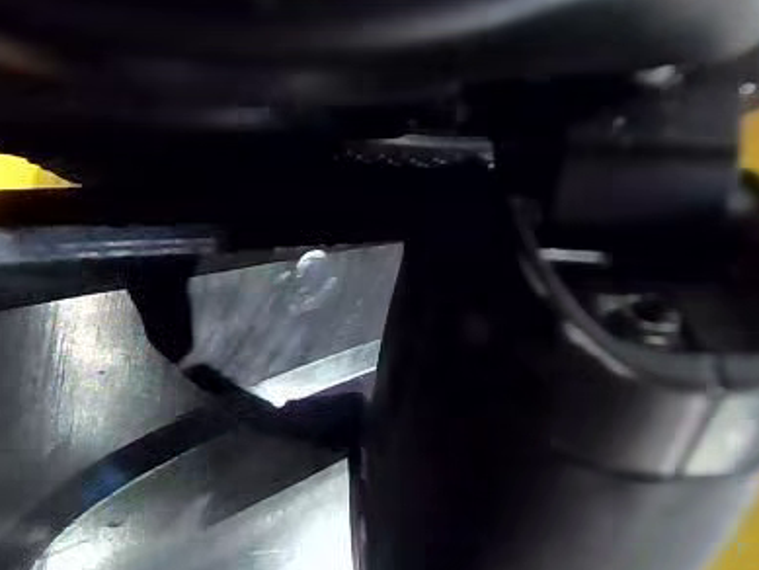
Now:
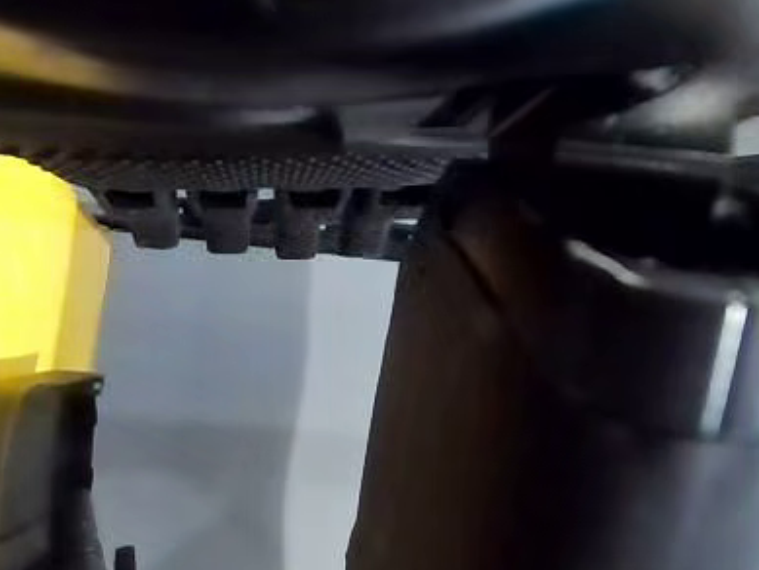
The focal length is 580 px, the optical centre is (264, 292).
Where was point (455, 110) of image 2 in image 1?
on the gripper
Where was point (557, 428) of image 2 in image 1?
on the gripper
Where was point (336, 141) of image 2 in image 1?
on the gripper
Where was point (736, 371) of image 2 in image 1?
moved
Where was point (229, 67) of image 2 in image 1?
on the gripper
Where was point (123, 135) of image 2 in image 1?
on the gripper
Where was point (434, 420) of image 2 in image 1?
on the gripper
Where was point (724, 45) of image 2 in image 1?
on the gripper
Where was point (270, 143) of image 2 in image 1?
on the gripper
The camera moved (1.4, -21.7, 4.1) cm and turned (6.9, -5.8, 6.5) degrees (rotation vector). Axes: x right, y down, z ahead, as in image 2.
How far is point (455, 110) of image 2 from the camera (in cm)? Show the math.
Match in image 1: it moves with the camera, so can't triangulate
Estimated depth ≈ 5.6 cm
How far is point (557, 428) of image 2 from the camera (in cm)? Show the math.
Match in image 1: it moves with the camera, so can't triangulate
Estimated depth ≈ 4.8 cm
